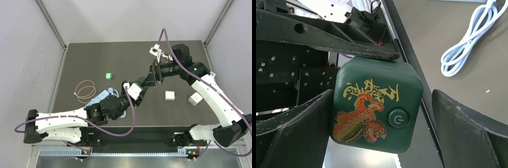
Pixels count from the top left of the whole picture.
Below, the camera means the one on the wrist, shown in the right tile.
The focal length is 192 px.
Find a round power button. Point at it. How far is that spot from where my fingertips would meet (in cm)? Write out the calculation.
Where the fingertips would meet: pixel (383, 93), depth: about 14.9 cm
Round power button: pixel (398, 118), depth: about 12.0 cm
Forward = object depth - fingertip depth = 12.0 - 14.9 = -2.9 cm
Right of the fingertips: about 1.0 cm
Down from the fingertips: about 1.2 cm
Straight-line distance = sqrt(forward^2 + right^2 + down^2) = sqrt((-2.9)^2 + 1.0^2 + 1.2^2) = 3.3 cm
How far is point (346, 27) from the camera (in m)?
0.200
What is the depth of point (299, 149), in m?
0.086
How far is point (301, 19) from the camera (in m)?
0.156
